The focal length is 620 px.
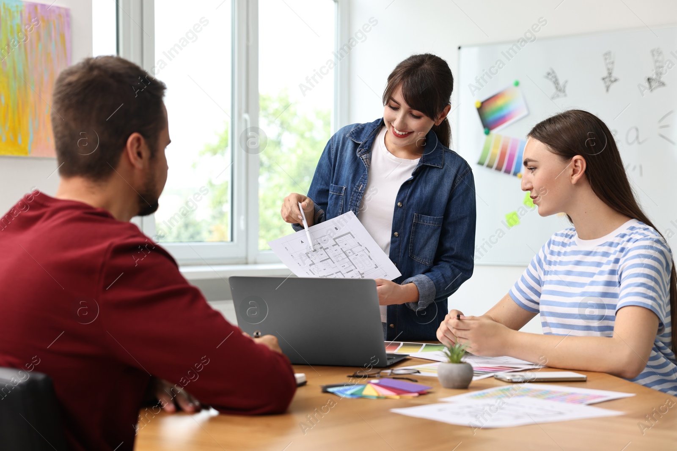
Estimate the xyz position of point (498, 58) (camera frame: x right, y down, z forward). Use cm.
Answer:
(93, -97, 359)

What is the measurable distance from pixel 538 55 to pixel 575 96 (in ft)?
1.05

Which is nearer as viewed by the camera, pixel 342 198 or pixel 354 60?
pixel 342 198

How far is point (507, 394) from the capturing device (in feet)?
3.80

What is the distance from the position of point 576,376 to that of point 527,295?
1.68ft

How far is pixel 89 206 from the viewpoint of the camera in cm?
93

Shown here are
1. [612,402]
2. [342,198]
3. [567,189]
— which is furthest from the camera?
[342,198]

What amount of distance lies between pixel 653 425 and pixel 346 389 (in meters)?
0.53

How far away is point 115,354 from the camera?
872mm

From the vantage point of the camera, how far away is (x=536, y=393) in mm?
1177

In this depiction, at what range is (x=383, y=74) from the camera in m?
4.00

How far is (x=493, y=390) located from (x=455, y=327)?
29 centimetres

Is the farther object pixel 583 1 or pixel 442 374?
pixel 583 1

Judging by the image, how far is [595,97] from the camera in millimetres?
3336

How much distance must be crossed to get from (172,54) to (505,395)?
8.35 ft

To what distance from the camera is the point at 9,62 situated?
2.33m

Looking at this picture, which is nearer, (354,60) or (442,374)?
(442,374)

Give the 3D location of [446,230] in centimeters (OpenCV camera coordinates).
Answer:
(33, 1, 189)

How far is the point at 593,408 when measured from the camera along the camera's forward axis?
3.54ft

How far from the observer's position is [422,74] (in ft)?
5.98

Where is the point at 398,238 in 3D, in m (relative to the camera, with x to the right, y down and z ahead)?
(0.18, 0.04, 1.87)

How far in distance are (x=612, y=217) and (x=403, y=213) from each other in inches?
22.9

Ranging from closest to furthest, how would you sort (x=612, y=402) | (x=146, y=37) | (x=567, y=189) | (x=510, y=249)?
1. (x=612, y=402)
2. (x=567, y=189)
3. (x=146, y=37)
4. (x=510, y=249)
